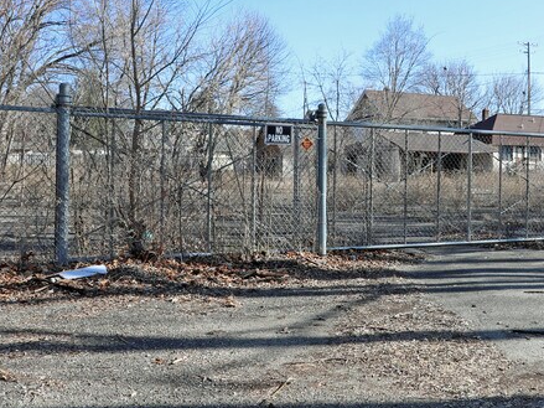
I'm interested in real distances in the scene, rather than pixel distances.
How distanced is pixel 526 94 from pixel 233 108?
40.8m

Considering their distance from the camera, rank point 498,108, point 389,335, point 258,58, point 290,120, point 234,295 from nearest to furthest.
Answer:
point 389,335
point 234,295
point 290,120
point 258,58
point 498,108

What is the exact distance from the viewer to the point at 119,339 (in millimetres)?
5910

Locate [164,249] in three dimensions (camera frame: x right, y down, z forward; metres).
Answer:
(-1.19, 0.51, 8.97)

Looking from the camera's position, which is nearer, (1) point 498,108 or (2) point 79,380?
(2) point 79,380

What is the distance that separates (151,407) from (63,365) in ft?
3.71

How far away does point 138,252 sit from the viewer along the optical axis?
8898mm

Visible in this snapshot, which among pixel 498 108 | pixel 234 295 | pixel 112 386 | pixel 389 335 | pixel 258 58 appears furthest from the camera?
pixel 498 108

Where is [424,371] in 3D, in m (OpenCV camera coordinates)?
(1.01, 1.11, 4.84)

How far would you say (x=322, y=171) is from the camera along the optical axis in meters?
9.24

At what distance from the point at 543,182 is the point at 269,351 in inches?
364

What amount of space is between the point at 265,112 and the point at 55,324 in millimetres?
26838

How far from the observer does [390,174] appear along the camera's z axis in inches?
495

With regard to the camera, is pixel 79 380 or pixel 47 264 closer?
pixel 79 380

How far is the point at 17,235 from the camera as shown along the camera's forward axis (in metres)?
8.41

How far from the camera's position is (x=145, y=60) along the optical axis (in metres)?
11.0

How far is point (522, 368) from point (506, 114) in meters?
57.0

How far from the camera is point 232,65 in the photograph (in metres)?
19.9

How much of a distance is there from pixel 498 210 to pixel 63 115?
7216 mm

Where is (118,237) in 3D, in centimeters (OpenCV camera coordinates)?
(-167, 35, 884)

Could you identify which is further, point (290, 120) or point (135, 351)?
point (290, 120)

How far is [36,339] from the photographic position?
5.93 meters

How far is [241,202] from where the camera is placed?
30.3ft
